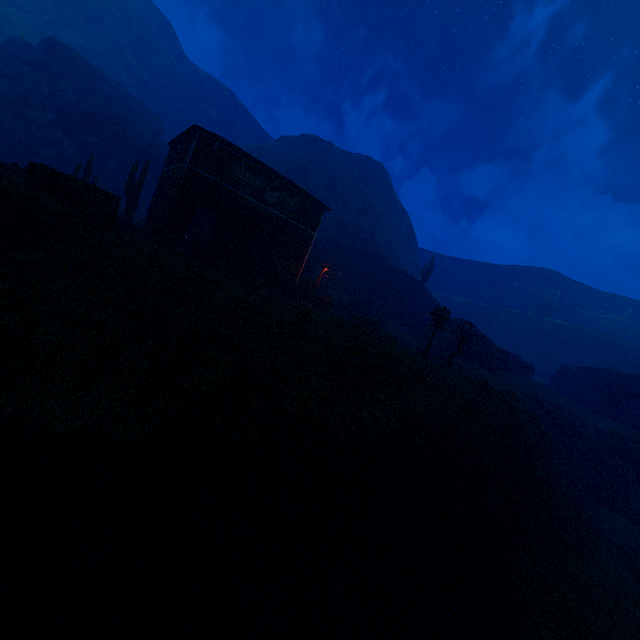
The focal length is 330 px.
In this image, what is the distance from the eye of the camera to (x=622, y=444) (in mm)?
26125

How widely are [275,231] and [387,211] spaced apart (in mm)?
45173

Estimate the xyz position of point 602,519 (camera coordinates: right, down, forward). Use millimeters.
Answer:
(17511, 12365, 20735)

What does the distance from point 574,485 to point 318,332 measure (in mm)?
21345

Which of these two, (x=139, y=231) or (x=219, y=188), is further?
(x=139, y=231)

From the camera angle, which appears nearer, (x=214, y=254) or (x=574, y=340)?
(x=214, y=254)

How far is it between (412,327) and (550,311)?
153 ft

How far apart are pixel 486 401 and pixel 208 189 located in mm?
19991

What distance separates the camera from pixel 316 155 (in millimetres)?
64155

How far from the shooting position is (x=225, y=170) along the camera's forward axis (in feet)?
66.8

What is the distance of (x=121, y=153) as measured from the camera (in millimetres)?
41163

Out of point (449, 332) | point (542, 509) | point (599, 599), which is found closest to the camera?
point (599, 599)

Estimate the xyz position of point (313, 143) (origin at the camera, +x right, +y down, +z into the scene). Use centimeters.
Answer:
(-131, -3582, 6676)

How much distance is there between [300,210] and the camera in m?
23.9

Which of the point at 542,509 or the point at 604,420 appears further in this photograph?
the point at 604,420

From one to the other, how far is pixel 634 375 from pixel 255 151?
2595 inches

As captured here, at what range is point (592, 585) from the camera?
40.8 ft

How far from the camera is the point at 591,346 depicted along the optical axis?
177ft

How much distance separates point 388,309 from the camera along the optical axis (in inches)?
1538

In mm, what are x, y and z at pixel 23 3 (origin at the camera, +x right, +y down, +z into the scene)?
(-54254, -57871, 59804)

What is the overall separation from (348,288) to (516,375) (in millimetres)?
19473

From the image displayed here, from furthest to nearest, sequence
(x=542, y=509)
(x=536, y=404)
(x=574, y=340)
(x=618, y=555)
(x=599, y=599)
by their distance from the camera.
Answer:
(x=574, y=340)
(x=536, y=404)
(x=618, y=555)
(x=542, y=509)
(x=599, y=599)

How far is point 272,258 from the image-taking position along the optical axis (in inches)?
939
